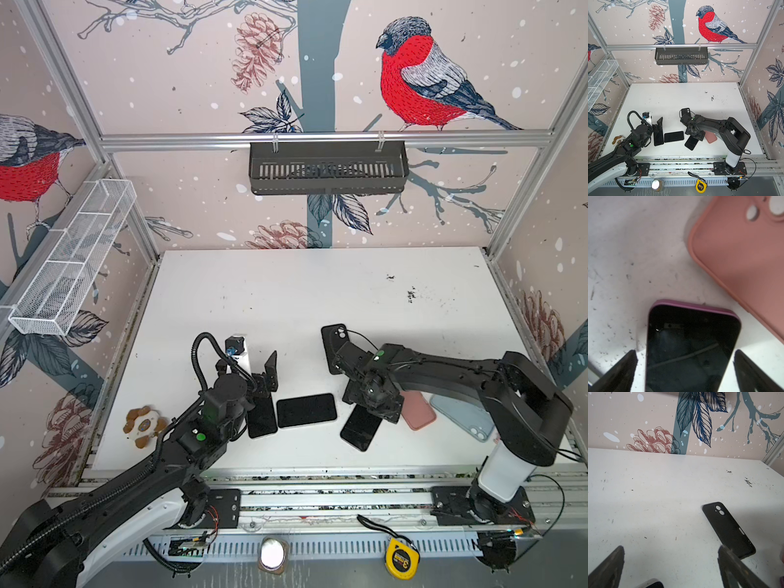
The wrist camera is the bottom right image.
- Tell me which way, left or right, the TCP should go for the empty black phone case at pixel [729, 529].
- right
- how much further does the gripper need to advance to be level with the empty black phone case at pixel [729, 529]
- 161 millimeters
